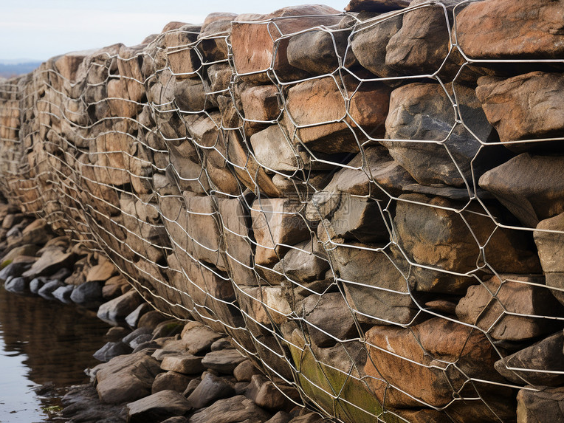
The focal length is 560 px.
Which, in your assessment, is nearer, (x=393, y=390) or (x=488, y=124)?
(x=488, y=124)

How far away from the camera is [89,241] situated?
560 cm

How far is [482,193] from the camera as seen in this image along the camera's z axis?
5.21 ft

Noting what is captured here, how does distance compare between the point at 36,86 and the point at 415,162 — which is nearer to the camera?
the point at 415,162

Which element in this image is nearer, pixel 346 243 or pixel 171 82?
pixel 346 243

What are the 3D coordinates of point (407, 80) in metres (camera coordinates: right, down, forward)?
(0.41, -0.43, 1.81)

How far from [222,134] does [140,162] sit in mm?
1331

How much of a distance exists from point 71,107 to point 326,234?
3.64 metres

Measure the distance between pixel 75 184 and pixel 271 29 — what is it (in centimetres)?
355

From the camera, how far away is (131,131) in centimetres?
405

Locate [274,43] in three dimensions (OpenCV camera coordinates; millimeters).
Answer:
(-29, -694, 2308)

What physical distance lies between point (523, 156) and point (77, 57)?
4.48 metres

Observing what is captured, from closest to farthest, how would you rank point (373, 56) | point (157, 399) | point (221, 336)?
point (373, 56), point (157, 399), point (221, 336)

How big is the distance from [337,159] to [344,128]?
199 millimetres

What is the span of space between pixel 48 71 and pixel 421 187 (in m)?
4.92

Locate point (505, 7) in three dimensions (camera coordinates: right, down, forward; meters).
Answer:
(0.58, -0.53, 1.44)

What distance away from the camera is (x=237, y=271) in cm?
294

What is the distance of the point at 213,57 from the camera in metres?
2.91

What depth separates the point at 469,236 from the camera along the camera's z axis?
5.47ft

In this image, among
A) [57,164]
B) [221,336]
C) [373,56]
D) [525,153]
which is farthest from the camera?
[57,164]

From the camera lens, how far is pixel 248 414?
271cm

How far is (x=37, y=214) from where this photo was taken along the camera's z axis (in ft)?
23.1

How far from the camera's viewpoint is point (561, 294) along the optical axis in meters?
1.45
